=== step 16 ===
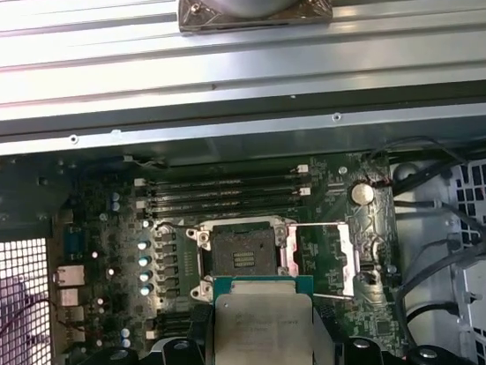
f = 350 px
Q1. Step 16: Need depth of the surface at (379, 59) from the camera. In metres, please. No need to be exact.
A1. 0.36

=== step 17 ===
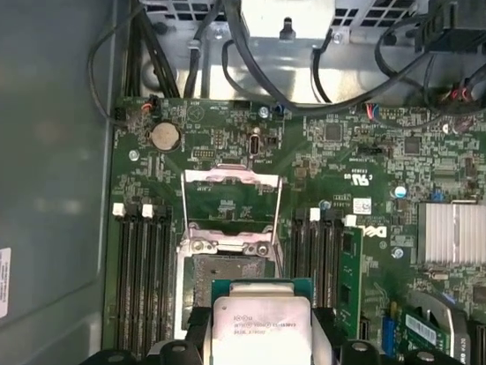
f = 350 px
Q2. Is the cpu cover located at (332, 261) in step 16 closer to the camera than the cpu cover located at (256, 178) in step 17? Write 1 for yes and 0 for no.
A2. 0

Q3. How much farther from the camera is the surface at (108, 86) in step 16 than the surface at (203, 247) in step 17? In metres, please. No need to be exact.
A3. 0.12

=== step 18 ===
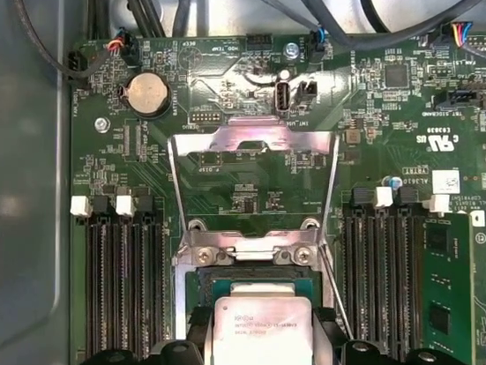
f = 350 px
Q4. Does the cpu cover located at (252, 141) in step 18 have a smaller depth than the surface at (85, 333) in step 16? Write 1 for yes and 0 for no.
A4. 1

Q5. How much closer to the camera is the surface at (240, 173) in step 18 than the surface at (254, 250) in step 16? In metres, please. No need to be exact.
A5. 0.15

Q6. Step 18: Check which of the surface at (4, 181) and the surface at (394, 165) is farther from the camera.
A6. surface at (394, 165)

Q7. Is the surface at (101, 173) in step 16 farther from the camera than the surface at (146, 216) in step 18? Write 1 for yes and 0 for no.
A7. 1

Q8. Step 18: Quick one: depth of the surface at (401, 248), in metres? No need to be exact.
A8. 0.16

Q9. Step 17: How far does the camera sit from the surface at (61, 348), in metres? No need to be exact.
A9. 0.20

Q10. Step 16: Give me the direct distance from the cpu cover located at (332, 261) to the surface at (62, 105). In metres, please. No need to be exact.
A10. 0.31

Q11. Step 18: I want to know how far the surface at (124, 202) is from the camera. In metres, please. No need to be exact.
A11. 0.15

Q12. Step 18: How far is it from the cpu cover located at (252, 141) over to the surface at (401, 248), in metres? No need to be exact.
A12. 0.09

